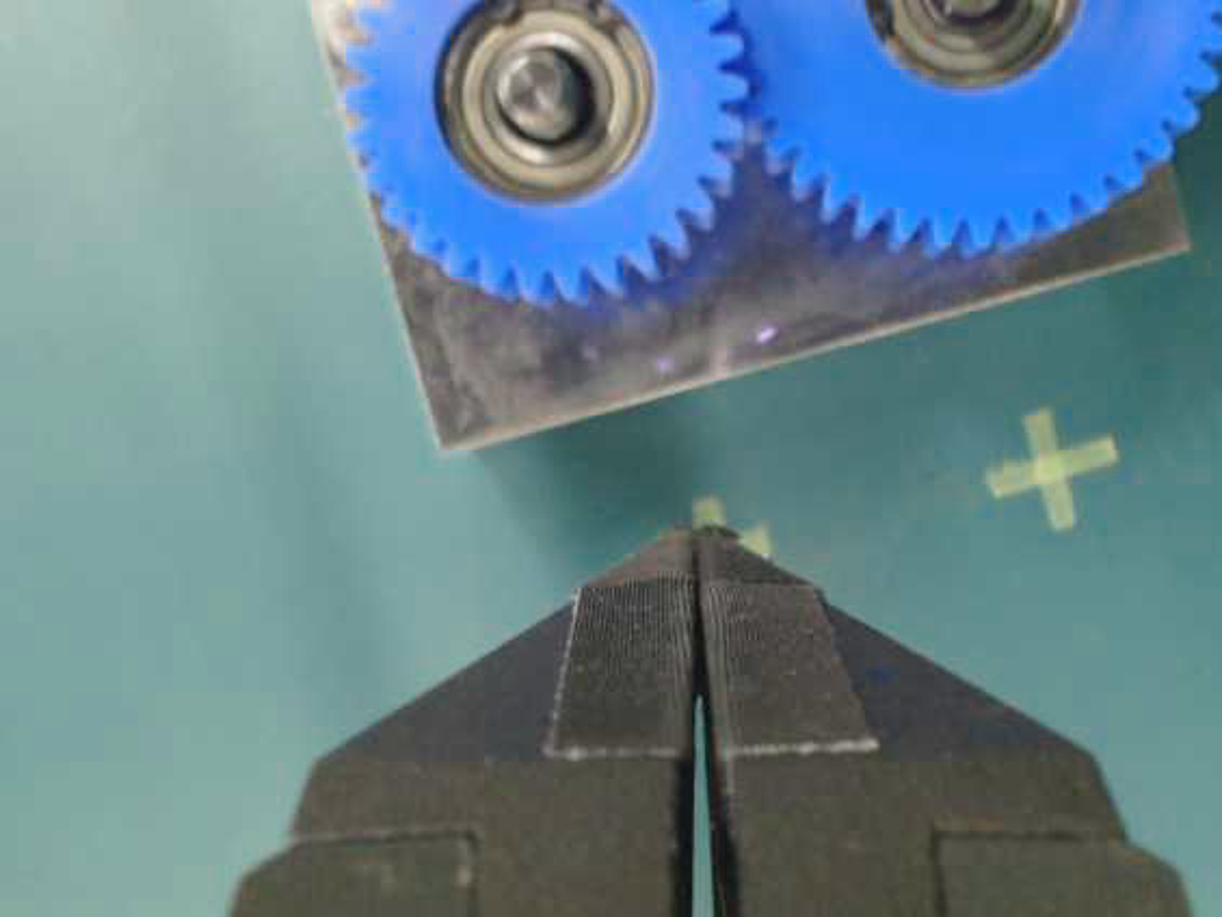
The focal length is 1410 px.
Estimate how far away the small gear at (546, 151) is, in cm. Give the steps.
Actual size ≈ 5.7 cm
Opposite edges: (357, 151), (725, 151)
Size in the image = 725 - 357 = 368 px
Depth = focal length · actual size / size in the image = 1410 · 5.7 / 368 = 21.8 cm
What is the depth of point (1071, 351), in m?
0.281
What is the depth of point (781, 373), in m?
0.286
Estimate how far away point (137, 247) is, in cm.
29.2
